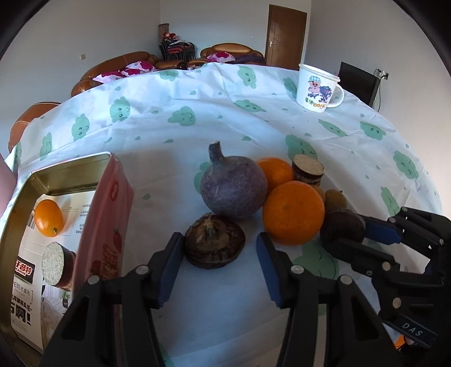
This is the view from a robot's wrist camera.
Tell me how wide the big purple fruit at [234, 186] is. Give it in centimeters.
4.6 cm
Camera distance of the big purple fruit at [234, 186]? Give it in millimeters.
110 mm
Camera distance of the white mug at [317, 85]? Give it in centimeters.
26.1 cm
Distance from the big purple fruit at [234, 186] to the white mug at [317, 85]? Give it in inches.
12.7 in
